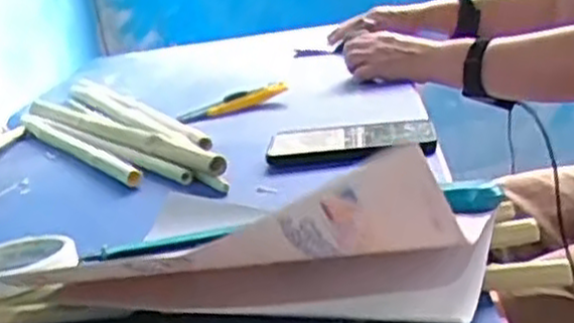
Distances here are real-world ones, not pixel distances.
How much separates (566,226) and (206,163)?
84.1 cm

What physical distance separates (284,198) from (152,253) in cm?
15.5

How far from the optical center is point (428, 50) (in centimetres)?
102.0

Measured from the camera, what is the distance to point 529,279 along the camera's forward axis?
19.23 inches

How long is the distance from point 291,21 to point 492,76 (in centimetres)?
149.1

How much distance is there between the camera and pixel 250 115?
99.2 cm

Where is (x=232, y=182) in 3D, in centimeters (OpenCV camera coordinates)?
(-5.1, 1.9, 72.7)

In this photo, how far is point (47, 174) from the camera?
84.7 centimetres

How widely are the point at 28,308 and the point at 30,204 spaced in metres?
0.273

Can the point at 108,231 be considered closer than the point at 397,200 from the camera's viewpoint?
No

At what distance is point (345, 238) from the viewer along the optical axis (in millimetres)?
432

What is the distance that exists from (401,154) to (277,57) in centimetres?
93.8

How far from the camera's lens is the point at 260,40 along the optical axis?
136.4 centimetres

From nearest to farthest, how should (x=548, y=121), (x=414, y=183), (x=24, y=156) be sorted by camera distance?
1. (x=414, y=183)
2. (x=24, y=156)
3. (x=548, y=121)

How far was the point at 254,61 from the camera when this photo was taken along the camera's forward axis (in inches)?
52.05

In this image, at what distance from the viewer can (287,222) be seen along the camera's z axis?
418 mm

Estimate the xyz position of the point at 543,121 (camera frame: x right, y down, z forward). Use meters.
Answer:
(0.701, -0.110, 2.160)

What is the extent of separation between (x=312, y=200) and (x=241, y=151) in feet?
1.217

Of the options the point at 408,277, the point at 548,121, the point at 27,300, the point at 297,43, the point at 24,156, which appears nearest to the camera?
the point at 408,277

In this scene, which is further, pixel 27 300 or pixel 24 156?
pixel 24 156

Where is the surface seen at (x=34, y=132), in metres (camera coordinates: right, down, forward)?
(-0.321, -0.037, 0.998)

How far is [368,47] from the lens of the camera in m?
1.057

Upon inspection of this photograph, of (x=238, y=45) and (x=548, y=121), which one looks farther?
(x=548, y=121)
